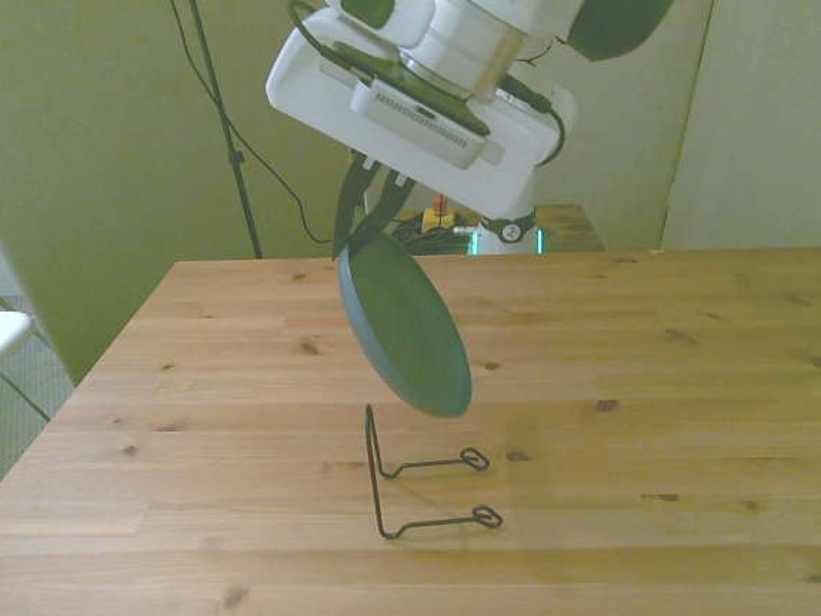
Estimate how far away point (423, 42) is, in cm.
34.9
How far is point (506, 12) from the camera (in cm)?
33.9
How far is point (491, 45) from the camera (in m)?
0.350
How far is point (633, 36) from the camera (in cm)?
41.3
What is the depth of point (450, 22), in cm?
34.0
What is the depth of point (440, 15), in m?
0.340
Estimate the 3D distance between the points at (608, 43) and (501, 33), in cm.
11.3
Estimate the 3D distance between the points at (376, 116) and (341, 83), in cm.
3.2
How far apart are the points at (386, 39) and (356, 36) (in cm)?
2.1
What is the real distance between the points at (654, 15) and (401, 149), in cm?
20.5
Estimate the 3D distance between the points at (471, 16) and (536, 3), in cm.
4.6
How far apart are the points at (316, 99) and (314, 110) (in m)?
0.008
